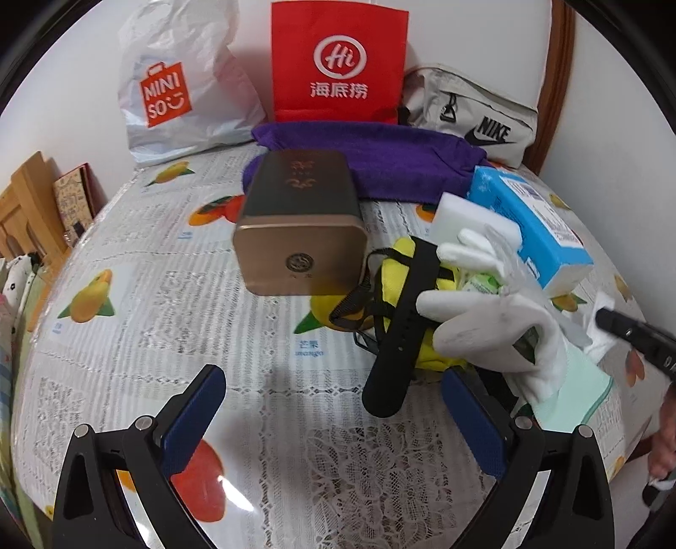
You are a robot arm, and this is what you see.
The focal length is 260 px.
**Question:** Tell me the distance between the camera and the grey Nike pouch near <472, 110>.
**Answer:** 0.356 m

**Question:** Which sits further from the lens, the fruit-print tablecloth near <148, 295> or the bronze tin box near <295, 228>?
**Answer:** the fruit-print tablecloth

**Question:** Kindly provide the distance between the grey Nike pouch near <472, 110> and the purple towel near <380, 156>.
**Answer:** 0.248 m

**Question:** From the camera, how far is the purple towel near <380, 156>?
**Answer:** 0.351 m

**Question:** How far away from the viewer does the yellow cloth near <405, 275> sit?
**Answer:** 0.169 m

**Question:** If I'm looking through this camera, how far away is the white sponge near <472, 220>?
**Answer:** 0.186 m

